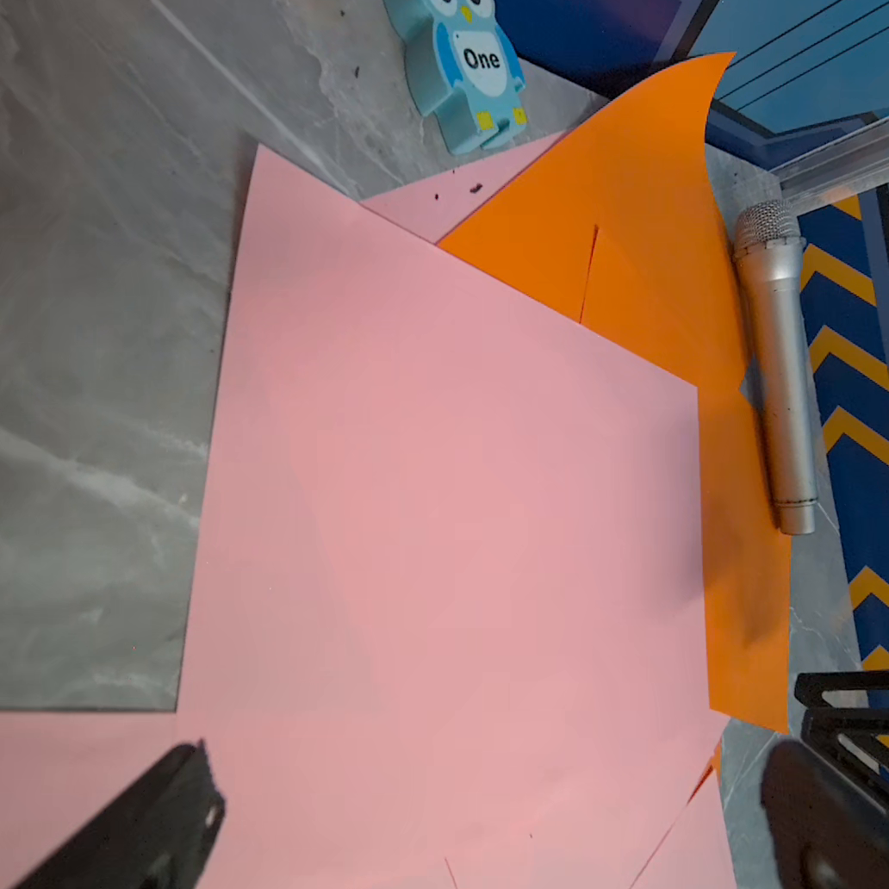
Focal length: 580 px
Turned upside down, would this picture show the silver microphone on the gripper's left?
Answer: Yes
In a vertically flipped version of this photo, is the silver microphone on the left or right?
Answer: Right
